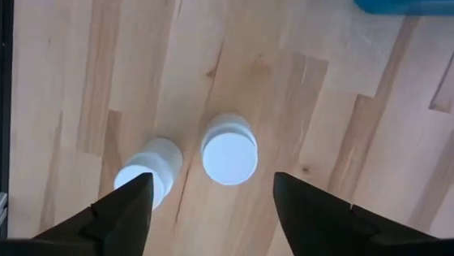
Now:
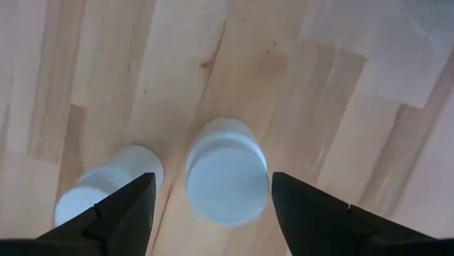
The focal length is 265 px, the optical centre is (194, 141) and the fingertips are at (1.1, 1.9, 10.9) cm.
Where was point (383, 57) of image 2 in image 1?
[342, 60]
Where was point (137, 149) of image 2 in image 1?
[161, 140]
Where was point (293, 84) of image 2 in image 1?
[276, 85]
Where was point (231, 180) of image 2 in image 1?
[233, 156]
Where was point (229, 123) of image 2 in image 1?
[230, 117]
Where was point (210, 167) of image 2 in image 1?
[217, 148]
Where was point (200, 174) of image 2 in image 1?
[211, 153]
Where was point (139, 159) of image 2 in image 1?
[162, 148]
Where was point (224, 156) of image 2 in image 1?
[226, 139]
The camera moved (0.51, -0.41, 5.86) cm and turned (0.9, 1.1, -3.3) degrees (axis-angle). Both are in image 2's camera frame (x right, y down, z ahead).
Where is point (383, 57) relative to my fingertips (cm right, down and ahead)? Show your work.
Match in image 1: (342, 60)
Lens distortion: small
Corrected for the turn = (342, 60) rotated by (-0.9, -1.1, 3.3) degrees = (339, 74)
Shift in x = 339 - 383 = -44 px
Pixels from centre = 339 - 194 = 145 px
Depth = (focal length * move right - pixels from centre * move ahead) / shift = (265 * 0.51 - 145 * 5.86) / (-44) = (135.15 - 849.7) / (-44) = -714.55 / (-44) = 16.2 cm
Right of the camera ≈ 11.8 cm
Down from the camera ≈ -5.2 cm
From the fingertips = (right, down, depth) - fingertips = (11.8, -5.2, 16.2) - (1.1, 1.9, 10.9) = (10.7, -7.1, 5.3) cm
Between the fingers? no
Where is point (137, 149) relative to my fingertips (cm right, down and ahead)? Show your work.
Match in image 1: (161, 140)
Lens distortion: small
Corrected for the turn = (161, 140) rotated by (-0.9, -1.1, 3.3) degrees = (156, 142)
Shift in x = 156 - 137 = 19 px
Pixels from centre = 156 - 194 = -38 px
Depth = (focal length * move right - pixels from centre * move ahead) / shift = (265 * 0.51 - (-38) * 5.86) / 19 = (135.15 - (-222.68)) / 19 = 357.83 / 19 = 18.8 cm
Right of the camera = (x - centre x) * depth / focal length = (137 - 194) * 18.8 / 265 = -4.0 cm
Down from the camera = (y - centre y) * depth / focal length = (149 - 141) * 18.8 / 265 = 0.6 cm
From the fingertips = (right, down, depth) - fingertips = (-4.0, 0.6, 18.8) - (1.1, 1.9, 10.9) = (-5.1, -1.3, 7.9) cm
Between the fingers? no
